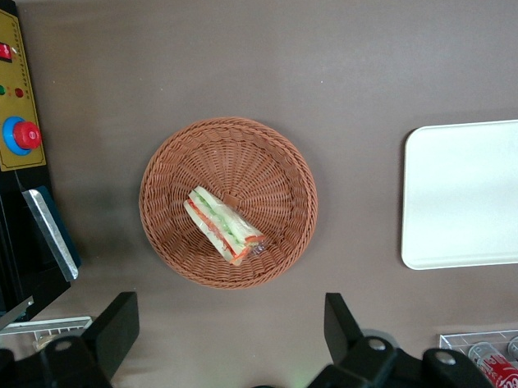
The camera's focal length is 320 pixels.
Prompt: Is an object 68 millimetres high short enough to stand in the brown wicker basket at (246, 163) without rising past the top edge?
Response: no

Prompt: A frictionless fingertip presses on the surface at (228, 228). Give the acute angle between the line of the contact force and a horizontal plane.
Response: 43°

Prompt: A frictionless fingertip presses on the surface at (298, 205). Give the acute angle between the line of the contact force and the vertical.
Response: 59°

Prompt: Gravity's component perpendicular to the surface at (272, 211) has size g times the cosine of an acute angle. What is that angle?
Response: 3°

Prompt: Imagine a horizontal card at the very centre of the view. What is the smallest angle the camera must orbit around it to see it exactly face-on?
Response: 13°

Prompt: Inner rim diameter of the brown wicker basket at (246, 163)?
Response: 275 millimetres

